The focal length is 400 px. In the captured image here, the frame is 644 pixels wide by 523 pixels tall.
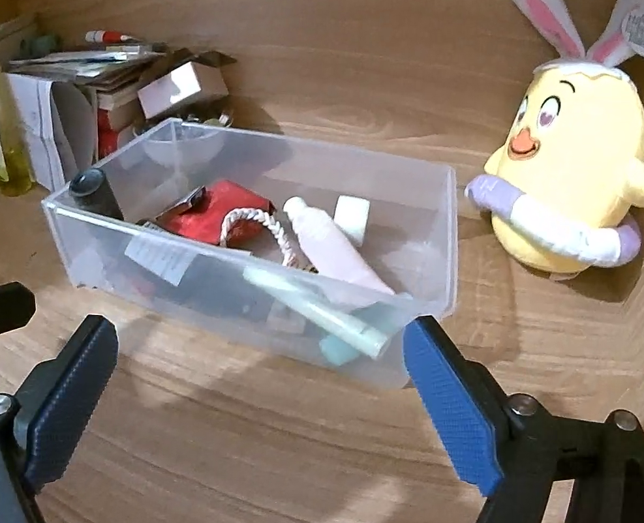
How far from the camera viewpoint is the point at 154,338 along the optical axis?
247 millimetres

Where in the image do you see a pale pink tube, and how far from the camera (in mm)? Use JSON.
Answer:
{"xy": [331, 246], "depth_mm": 296}

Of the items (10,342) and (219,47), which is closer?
(10,342)

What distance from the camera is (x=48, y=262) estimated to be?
28.8 cm

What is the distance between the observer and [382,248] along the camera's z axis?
339 mm

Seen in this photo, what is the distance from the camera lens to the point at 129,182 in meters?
0.30

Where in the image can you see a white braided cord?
(278, 231)

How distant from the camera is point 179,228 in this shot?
31.0cm

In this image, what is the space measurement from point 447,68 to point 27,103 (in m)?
0.43

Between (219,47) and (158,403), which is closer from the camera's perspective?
(158,403)

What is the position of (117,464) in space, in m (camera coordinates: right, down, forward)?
(-0.102, 0.112, 0.175)

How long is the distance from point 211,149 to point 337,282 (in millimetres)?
217

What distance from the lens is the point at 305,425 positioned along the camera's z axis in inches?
8.33

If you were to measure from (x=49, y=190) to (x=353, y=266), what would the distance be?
0.34m

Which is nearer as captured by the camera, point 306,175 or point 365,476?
point 365,476

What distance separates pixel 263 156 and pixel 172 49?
0.690 ft

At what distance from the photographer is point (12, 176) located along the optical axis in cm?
35.2

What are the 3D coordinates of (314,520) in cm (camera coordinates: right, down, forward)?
(0.2, 12.7, 16.8)

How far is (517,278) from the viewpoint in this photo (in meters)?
0.32
